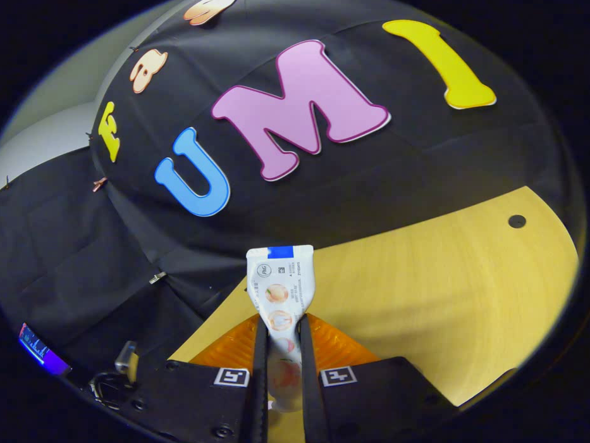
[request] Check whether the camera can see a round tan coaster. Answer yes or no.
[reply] no
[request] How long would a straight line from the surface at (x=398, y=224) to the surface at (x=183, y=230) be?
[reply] About 0.796 m apart.
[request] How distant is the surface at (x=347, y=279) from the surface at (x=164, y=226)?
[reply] It comes to 0.766 m.
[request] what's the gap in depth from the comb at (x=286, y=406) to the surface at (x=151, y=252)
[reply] This image doesn't seem to have a comb in it.
